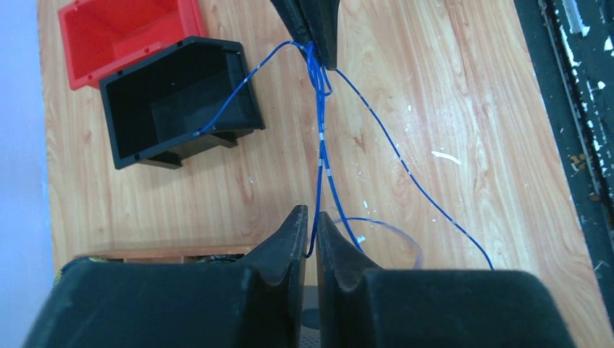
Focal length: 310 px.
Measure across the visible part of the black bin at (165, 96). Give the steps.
Actual size: about 13.0 cm
Edge pixels: (163, 50), (192, 154)
Apparent size = sqrt((192 - 163)^2 + (154 - 50)^2) = 108 px
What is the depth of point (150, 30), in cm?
47.5
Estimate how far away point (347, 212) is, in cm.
37.9
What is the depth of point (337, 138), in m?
0.39
